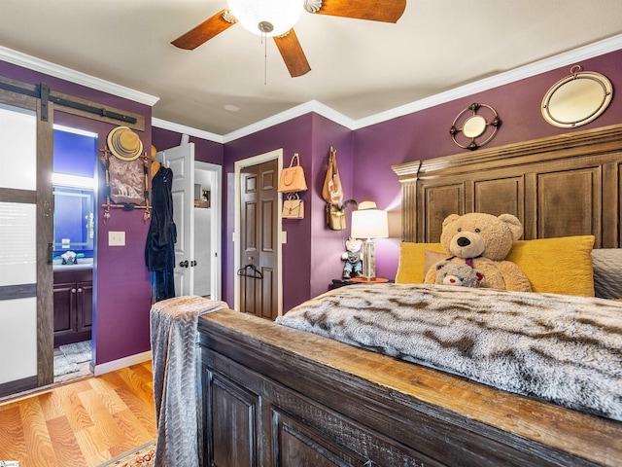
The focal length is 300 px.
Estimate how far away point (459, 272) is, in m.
1.807
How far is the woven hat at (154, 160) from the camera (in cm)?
316.8
